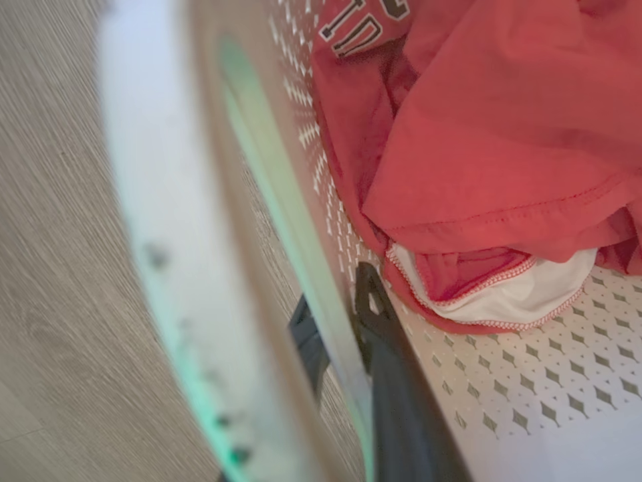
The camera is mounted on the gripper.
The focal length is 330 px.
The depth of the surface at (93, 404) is 11.6in.
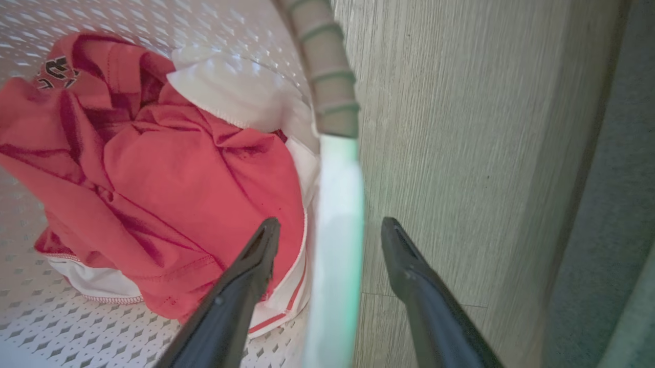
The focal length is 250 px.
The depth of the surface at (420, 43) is 7.9in.
